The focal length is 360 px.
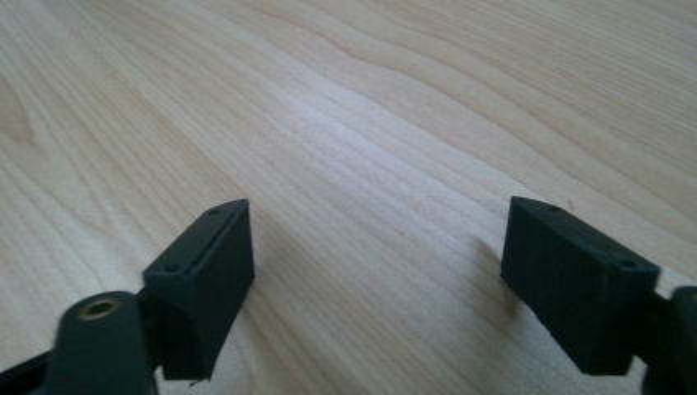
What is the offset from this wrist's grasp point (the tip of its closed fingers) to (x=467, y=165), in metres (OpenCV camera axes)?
(0.031, -0.017, 0.005)

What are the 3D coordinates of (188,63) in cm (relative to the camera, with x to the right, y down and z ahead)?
(-6.2, -5.2, 13.8)

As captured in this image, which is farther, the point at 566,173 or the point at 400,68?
the point at 400,68

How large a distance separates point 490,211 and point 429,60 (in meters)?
0.065

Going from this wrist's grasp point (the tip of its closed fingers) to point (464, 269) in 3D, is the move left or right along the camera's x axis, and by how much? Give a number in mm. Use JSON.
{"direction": "right", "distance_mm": 25}

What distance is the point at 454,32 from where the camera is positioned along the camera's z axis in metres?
0.145

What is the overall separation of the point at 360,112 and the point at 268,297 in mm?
70

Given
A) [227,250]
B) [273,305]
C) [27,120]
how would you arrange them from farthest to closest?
[27,120] > [273,305] > [227,250]

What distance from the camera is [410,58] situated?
139 mm

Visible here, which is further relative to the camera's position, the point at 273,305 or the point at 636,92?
the point at 636,92

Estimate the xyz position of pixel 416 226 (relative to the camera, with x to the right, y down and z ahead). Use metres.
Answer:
(0.021, 0.009, 0.109)

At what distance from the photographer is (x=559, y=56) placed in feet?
0.457

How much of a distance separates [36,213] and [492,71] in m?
0.163

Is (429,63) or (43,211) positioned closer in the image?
(43,211)

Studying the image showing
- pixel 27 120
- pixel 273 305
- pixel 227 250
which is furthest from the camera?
pixel 27 120

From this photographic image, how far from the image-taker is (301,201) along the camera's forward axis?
0.368ft

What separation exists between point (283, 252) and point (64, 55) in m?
0.124

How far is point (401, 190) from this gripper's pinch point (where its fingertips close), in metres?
0.012

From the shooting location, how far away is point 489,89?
13.2 centimetres

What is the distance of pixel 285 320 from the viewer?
0.097 m

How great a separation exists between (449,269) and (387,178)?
0.111ft

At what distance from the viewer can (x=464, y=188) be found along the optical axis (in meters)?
0.114

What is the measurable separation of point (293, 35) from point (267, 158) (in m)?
0.059

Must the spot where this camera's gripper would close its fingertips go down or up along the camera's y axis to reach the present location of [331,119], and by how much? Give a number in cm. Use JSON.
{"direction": "up", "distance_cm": 3.4}

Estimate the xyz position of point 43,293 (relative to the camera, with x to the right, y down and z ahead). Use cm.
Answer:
(-8.6, 2.7, 10.0)

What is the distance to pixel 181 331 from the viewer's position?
5.9 centimetres

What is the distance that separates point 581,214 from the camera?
0.110 m
